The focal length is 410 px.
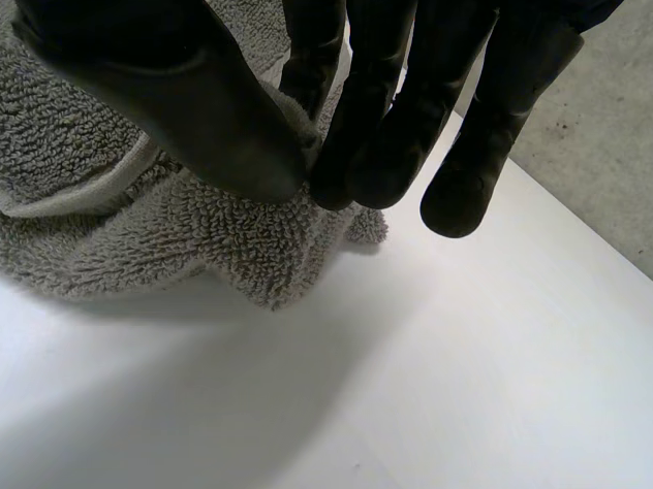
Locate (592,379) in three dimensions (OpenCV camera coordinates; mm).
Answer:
(192, 97, 294)

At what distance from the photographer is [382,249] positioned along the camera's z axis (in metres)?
0.275

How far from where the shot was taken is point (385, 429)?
184mm

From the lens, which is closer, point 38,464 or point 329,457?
point 38,464

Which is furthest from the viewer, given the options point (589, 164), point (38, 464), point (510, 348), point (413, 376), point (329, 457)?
point (589, 164)

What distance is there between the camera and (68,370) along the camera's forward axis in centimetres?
14.3

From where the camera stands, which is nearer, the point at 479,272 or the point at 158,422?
the point at 158,422

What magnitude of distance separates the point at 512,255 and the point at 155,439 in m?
0.329

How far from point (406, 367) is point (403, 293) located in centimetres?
5.3

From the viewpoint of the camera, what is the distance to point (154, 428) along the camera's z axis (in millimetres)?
143

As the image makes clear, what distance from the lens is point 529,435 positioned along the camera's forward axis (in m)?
0.225

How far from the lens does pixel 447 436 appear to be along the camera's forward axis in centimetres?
19.8

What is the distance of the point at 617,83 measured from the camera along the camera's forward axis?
0.511 meters

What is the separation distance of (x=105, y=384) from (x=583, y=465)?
0.250 meters

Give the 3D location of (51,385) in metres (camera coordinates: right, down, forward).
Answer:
(-0.094, 0.048, 0.137)

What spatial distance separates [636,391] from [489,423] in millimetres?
179

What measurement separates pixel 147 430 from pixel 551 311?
0.311m

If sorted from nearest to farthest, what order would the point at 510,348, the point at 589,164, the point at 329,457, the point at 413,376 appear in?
the point at 329,457, the point at 413,376, the point at 510,348, the point at 589,164

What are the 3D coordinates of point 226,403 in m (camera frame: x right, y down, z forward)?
(-0.039, 0.063, 0.160)

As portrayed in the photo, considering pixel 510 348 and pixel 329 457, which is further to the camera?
pixel 510 348

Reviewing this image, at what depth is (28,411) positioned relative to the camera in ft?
0.430

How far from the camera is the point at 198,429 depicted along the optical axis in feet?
0.489

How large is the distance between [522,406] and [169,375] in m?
0.197
